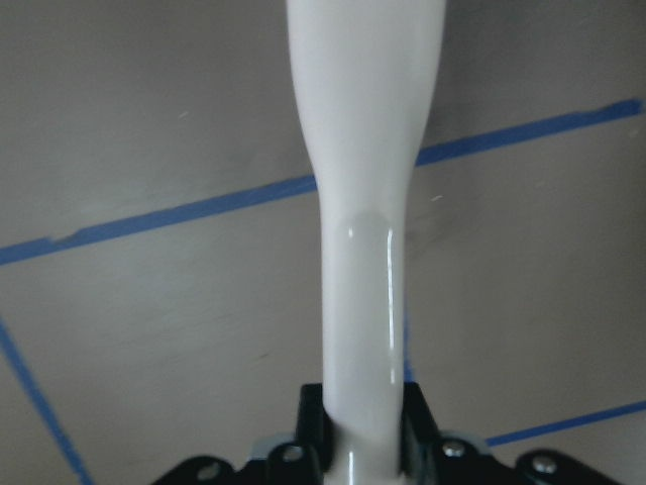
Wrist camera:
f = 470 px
Q: Compare the depth of pixel column 369, row 55 and pixel column 463, row 196; which is closer to the camera?
A: Pixel column 369, row 55.
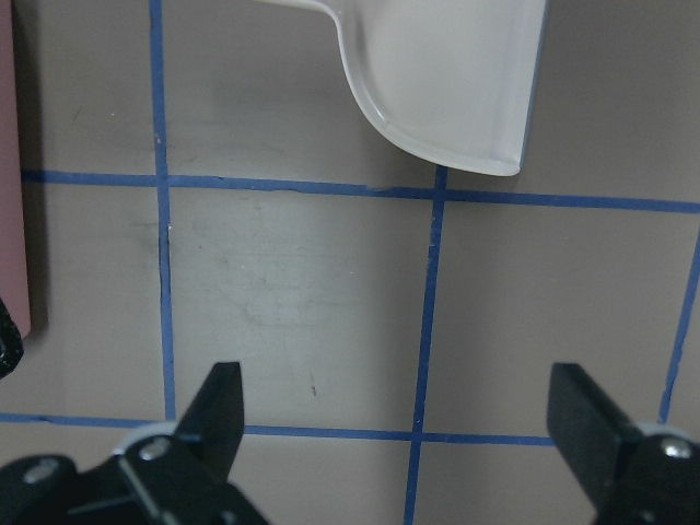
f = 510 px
Q: Compare the depth of pixel column 664, row 366 and pixel column 556, row 391; which is closer to the camera?
A: Pixel column 556, row 391.
